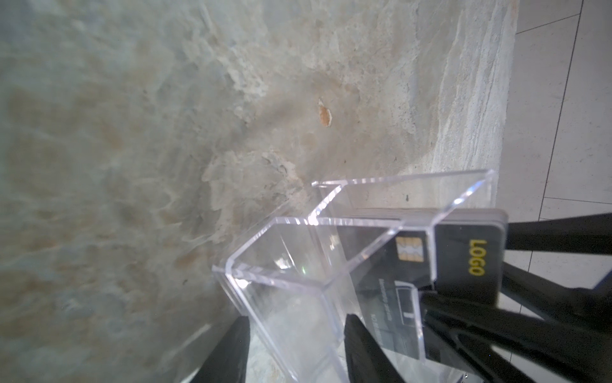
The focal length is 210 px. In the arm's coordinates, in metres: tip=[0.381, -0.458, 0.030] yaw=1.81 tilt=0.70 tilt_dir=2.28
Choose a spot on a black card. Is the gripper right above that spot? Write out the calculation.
Black card: pixel (467, 265)
Where the gripper would land: (273, 307)
Offset right in the picture ≈ 0.042 m
Offset up in the picture ≈ 0.033 m
Picture right, in the arm's axes = (cos(yaw), sin(yaw)) = (cos(1.81), sin(1.81)) = (-0.237, 0.972)
Picture up, in the arm's axes = (-sin(yaw), cos(yaw)) = (-0.972, -0.237)
Move = offset right × picture right + offset up × picture up = 0.042 × (-0.237, 0.972) + 0.033 × (-0.972, -0.237) = (-0.042, 0.033) m
Goal = tip + move = (0.381, -0.458) + (-0.042, 0.033) = (0.339, -0.425) m
Length of the move = √((-0.042)² + 0.033²) = 0.053 m
Lined up (within 0.02 m)? 0.053 ≥ 0.02, so no
